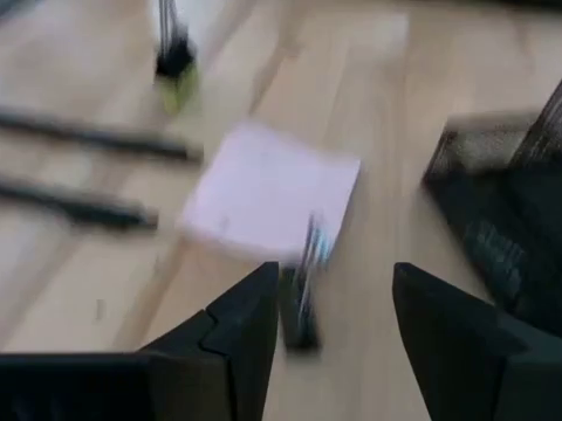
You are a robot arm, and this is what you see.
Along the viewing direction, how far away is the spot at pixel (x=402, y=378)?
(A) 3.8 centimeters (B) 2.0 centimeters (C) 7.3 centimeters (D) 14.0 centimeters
(D) 14.0 centimeters
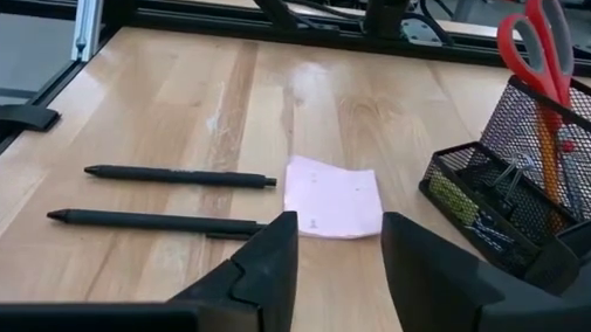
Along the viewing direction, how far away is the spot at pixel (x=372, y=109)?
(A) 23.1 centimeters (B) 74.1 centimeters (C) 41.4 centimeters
(C) 41.4 centimeters
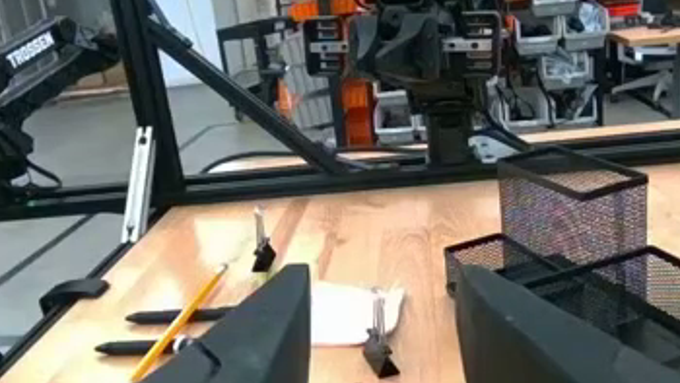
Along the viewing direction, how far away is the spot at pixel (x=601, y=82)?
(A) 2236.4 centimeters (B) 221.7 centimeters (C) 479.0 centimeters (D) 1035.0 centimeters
(B) 221.7 centimeters
